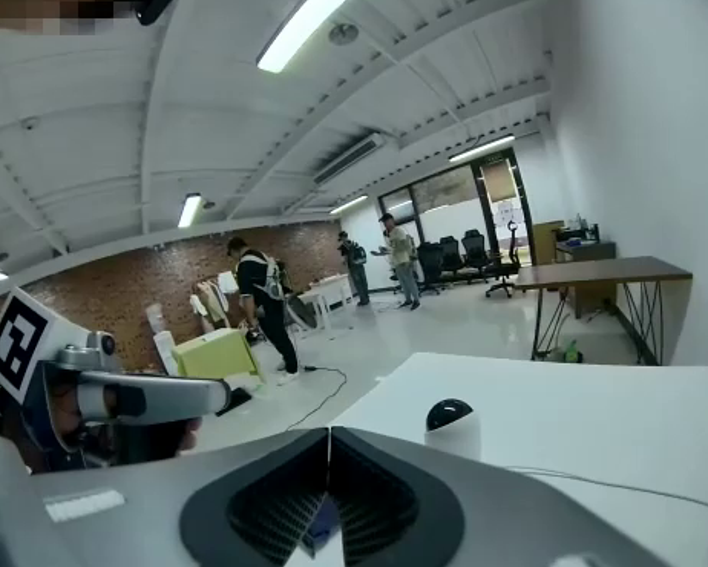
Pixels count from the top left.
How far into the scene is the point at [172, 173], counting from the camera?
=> 2423 millimetres
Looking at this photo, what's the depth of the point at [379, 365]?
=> 2209 millimetres
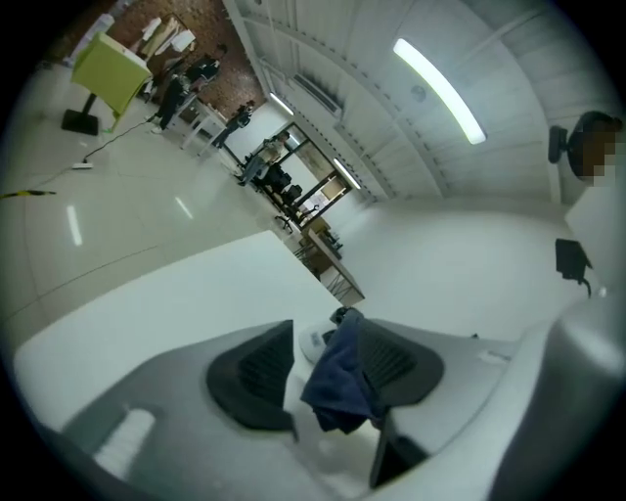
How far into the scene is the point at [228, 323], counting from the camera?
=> 151 millimetres
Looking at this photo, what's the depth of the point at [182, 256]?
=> 872 millimetres
